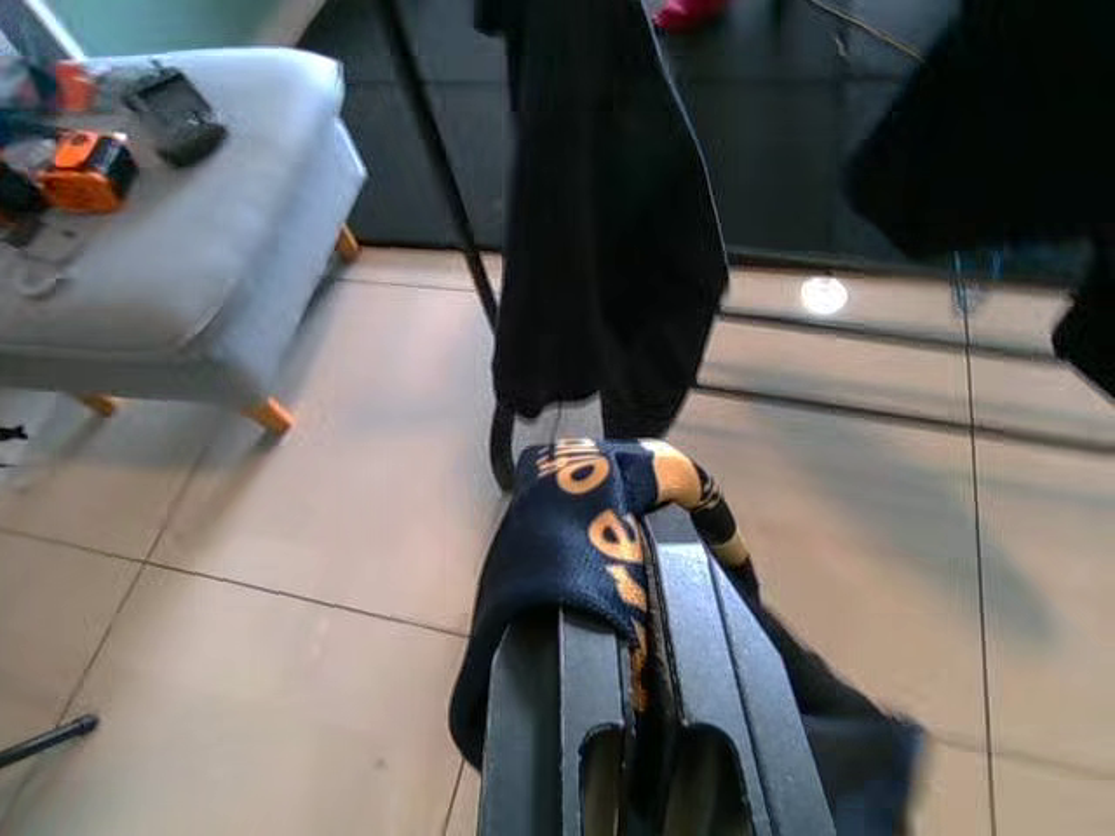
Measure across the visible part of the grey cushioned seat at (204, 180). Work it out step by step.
Actual size ~ 50.3 cm
Edge pixels: (108, 391), (265, 49)
Apparent size = sqrt((265 - 108)**2 + (391 - 49)**2) = 376 px
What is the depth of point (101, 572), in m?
1.00
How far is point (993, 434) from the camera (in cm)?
88.5
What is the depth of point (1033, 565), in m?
0.80
